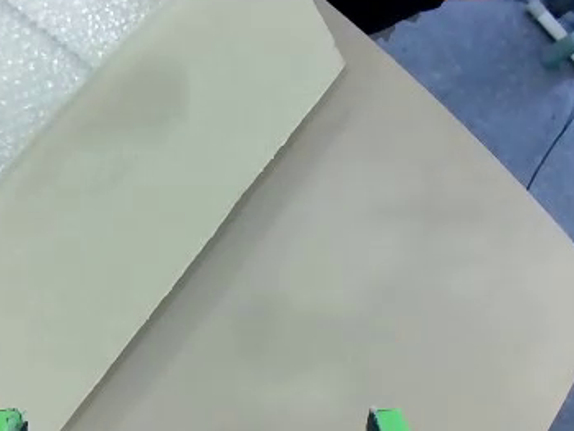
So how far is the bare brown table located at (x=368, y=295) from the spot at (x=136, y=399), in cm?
18.0 centimeters
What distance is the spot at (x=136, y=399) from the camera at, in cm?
36.5 centimeters
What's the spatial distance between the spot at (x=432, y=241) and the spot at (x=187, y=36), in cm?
24.1 centimeters
